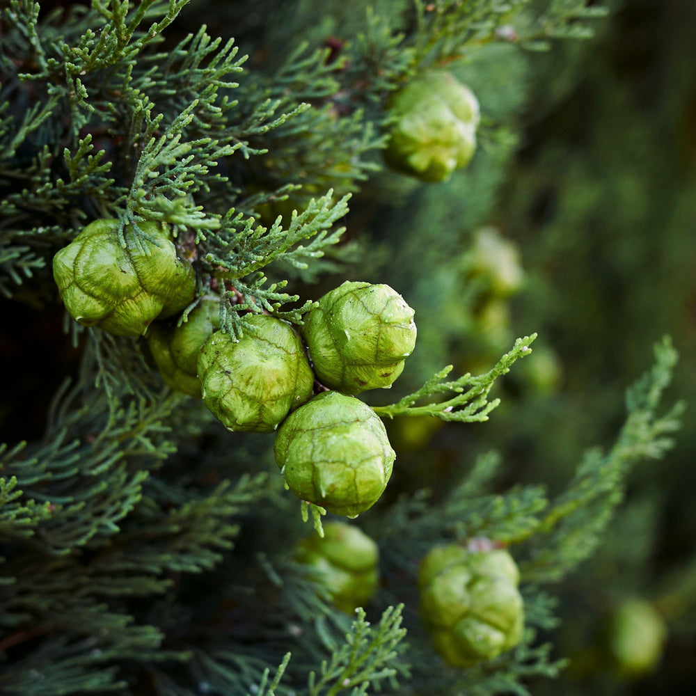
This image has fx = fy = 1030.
Query: Tell me: the small unripe cone seen at column 122, row 278 or the spot at pixel column 326, row 135, which is nearer the camera?
Result: The small unripe cone seen at column 122, row 278
Query: From this vantage point, how far off is the spot at pixel column 163, row 330?
Result: 0.243m
Query: The spot at pixel column 369, row 444 — depth?
Result: 0.216m
Query: Depth of the spot at pixel column 358, row 473 from the viewer?
Result: 0.214m
